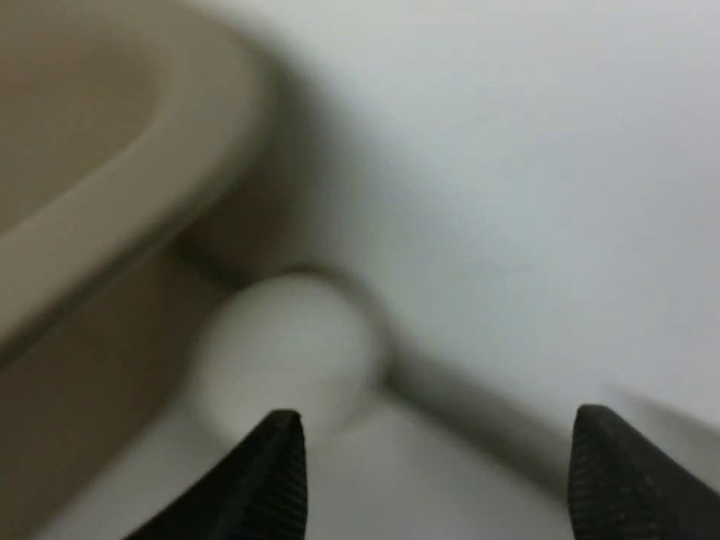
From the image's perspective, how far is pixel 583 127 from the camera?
101 millimetres

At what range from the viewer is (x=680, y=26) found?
81 mm

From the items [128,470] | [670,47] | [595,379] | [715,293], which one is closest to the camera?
[670,47]

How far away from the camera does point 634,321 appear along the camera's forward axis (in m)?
0.12

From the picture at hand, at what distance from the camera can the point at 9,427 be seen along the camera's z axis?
172 millimetres

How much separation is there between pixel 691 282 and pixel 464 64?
0.167 ft

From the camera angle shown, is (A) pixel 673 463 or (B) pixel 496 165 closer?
(A) pixel 673 463

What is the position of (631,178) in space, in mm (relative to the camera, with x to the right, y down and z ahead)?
(41, -14, 101)

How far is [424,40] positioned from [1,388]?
13.8 cm

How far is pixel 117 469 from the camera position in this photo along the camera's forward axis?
0.16 m

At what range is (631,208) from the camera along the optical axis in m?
0.10

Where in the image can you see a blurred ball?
[283, 352]

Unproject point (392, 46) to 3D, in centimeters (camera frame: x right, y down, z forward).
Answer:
(0.6, -3.7, 11.5)

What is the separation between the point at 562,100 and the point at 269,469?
0.07m

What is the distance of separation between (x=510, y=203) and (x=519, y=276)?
1.8 cm

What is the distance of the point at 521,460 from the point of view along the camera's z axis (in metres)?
0.16

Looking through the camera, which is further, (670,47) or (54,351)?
(54,351)

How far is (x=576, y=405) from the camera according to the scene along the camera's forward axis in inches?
6.01
